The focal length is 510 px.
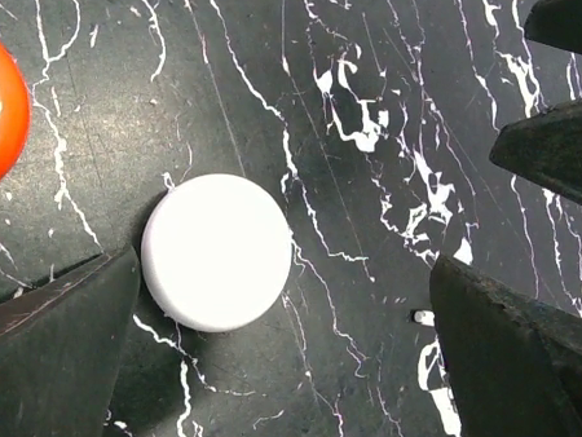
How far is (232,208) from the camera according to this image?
6.32 inches

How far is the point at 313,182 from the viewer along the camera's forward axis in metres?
0.20

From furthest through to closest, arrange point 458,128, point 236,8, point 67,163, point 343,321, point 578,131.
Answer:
point 458,128
point 343,321
point 236,8
point 67,163
point 578,131

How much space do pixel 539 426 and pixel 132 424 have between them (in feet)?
0.39

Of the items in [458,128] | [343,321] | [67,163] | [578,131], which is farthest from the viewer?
[458,128]

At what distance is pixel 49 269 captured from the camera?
14.4 centimetres

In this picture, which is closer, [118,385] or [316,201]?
[118,385]

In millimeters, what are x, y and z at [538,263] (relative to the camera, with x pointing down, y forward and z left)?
(25, 288, -140)

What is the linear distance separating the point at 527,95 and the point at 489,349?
8.98 inches

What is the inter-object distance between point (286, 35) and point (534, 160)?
4.11 inches

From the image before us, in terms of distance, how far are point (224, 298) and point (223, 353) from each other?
0.03 m

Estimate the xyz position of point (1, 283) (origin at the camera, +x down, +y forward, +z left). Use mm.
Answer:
(18, 137, 79)

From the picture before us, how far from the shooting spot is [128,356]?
0.512 ft

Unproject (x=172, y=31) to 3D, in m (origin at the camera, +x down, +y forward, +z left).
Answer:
(-0.062, 0.166, 0.039)

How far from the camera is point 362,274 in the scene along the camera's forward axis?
21.2 centimetres

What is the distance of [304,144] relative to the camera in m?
0.20

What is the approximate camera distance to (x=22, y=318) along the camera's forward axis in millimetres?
93

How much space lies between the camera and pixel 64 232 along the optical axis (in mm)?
146

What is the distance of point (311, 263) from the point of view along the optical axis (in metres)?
0.20

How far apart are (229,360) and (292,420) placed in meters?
0.04

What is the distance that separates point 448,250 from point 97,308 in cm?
17.3

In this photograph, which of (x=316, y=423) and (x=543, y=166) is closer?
(x=543, y=166)

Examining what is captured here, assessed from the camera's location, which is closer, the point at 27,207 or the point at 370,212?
the point at 27,207
